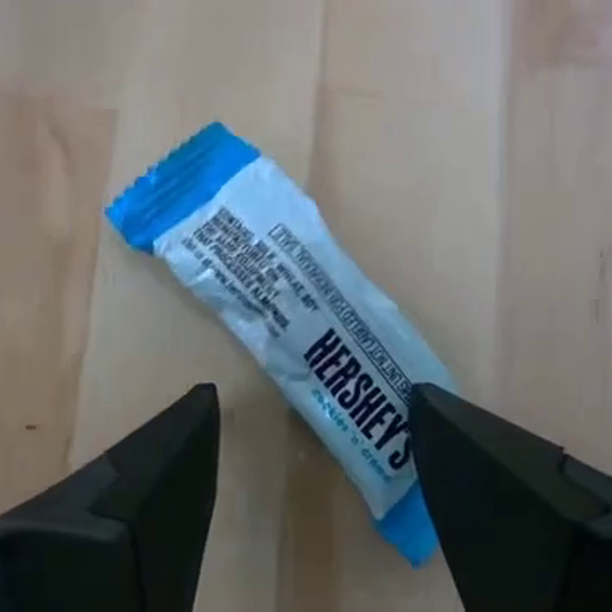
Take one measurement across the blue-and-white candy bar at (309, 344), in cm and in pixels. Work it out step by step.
Real size ≈ 2.8 cm
Edges: (272, 378), (377, 286)
Size in the image = √((377 - 272)² + (378 - 286)²) = 140 px
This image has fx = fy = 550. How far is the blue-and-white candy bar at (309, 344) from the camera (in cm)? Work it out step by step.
Distance = focal length × real size / size in the image = 550 × 2.8 / 140 = 11.0 cm
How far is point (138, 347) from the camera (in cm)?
11.5
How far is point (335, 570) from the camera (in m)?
0.113
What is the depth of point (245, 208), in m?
0.107
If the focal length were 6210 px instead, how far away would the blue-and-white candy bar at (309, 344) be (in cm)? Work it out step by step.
Distance = focal length × real size / size in the image = 6210 × 2.8 / 140 = 124.2 cm
